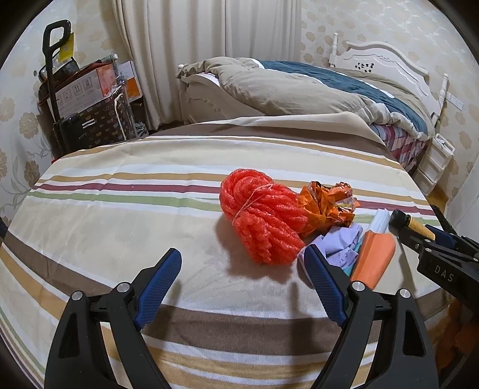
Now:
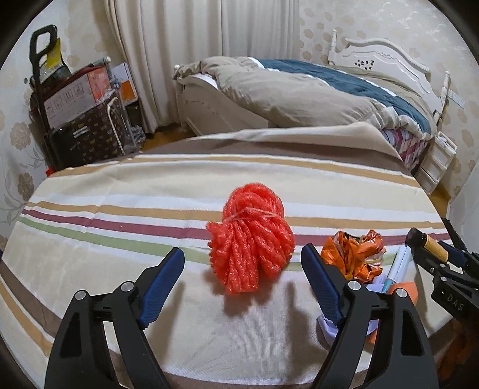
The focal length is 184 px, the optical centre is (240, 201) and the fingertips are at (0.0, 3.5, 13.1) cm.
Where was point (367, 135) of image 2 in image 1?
[350, 122]
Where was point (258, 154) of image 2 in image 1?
[252, 136]
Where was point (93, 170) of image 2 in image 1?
[106, 149]
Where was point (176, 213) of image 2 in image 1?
[181, 175]
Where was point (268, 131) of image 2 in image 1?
[261, 118]
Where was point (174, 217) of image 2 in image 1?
[178, 179]
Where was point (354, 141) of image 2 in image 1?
[337, 126]
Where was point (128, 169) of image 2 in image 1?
[140, 146]
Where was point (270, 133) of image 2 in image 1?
[263, 119]
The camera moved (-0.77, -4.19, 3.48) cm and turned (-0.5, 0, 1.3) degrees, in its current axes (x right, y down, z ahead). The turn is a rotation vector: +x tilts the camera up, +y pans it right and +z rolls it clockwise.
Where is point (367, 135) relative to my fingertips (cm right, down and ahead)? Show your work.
Match in image 1: (350, 122)
Lens distortion: too large to triangulate
Estimated depth ≈ 21.6 cm
Right of the camera ≈ 19.2 cm
Down from the camera ≈ -9.9 cm
From the fingertips = (right, down, depth) − fingertips = (19.2, -9.9, 21.6) − (0.0, 3.5, 13.1) = (19.2, -13.4, 8.5) cm
Would closing now pinch that exact spot? no
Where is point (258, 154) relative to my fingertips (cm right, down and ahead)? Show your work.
Match in image 1: (252, 136)
Lens distortion: too large to triangulate
Estimated depth ≈ 23.3 cm
Right of the camera ≈ 2.4 cm
Down from the camera ≈ -6.1 cm
From the fingertips = (right, down, depth) − fingertips = (2.4, -6.1, 23.3) − (0.0, 3.5, 13.1) = (2.4, -9.6, 10.2) cm
Would closing now pinch that exact spot? no
